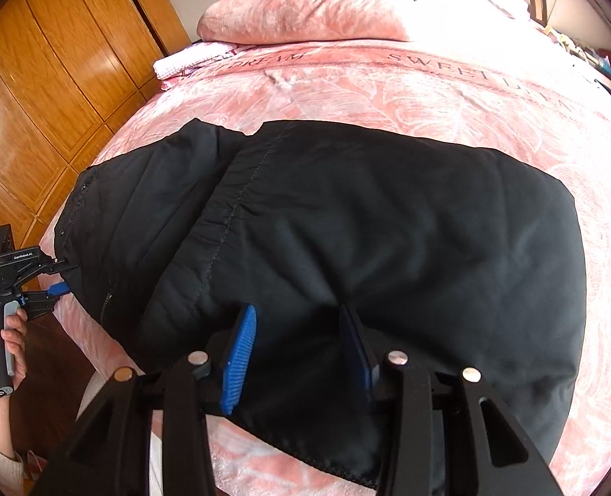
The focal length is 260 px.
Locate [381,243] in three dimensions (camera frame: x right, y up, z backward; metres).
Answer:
(0.038, 0.003, -0.123)

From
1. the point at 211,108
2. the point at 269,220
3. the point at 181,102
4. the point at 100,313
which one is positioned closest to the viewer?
the point at 269,220

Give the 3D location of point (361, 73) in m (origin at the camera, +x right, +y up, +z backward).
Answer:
(0.088, 0.267, -0.320)

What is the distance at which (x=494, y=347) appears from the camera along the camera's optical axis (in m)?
0.09

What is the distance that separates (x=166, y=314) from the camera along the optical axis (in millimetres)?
131

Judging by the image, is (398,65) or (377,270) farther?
(398,65)

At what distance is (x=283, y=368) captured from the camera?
11.6 cm

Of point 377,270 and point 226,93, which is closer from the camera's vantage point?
point 377,270

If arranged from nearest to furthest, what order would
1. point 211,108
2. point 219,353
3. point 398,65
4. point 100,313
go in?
point 219,353 → point 100,313 → point 398,65 → point 211,108

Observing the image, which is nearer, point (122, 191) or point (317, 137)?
point (317, 137)

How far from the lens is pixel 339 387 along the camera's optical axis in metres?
0.10

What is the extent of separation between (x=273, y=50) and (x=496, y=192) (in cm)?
62.4

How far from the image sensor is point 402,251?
0.393ft

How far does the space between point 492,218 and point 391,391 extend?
10.4cm

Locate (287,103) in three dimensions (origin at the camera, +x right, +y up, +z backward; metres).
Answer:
(-0.024, 0.201, -0.314)

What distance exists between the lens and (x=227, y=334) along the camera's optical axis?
0.300 feet

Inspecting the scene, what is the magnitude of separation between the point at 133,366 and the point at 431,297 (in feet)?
0.77

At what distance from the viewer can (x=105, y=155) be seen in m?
0.46

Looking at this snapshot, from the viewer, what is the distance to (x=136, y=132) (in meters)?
0.46

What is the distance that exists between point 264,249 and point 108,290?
0.17 meters

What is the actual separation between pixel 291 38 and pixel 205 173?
0.52 metres

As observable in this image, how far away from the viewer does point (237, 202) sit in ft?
0.48

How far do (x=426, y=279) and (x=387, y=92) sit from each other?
0.28m
